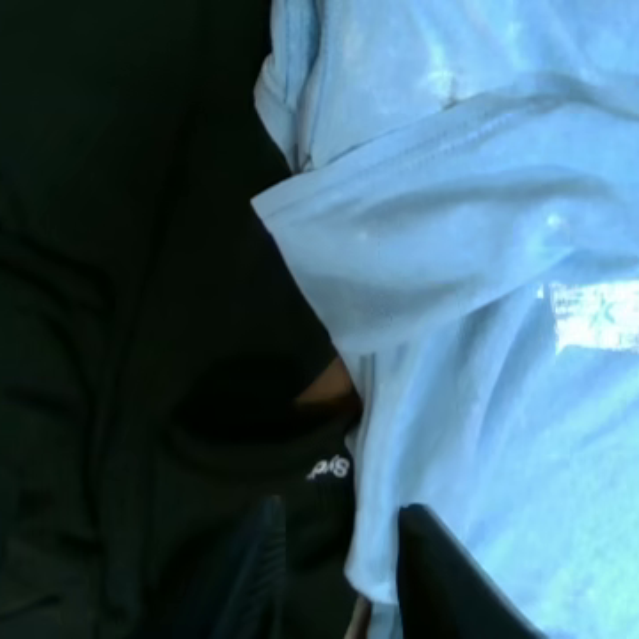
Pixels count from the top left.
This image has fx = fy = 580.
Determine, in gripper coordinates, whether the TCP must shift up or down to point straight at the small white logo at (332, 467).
Down.
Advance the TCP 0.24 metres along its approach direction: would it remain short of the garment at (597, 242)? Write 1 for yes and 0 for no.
0
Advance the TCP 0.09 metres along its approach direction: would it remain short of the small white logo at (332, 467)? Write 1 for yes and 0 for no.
1
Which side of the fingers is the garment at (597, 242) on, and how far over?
0.10 metres to the right.
